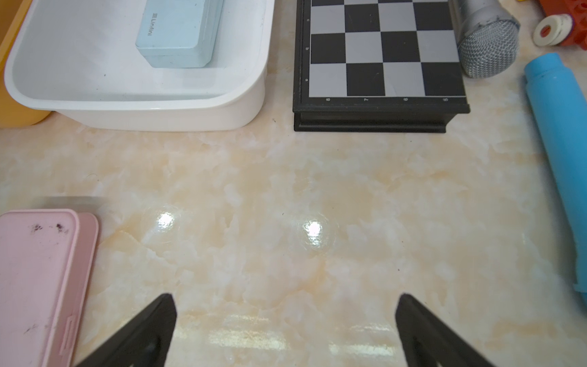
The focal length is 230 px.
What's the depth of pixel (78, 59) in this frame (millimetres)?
262 millimetres from the camera.
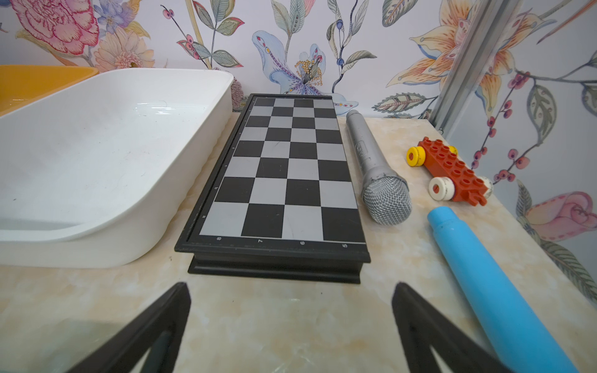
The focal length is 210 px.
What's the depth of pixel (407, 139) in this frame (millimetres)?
365 millimetres from the camera.
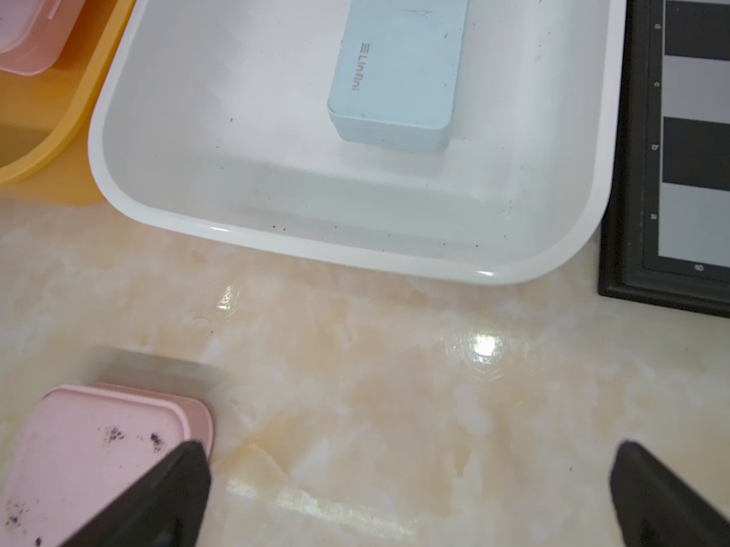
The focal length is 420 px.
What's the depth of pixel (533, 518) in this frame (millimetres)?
210 millimetres from the camera.
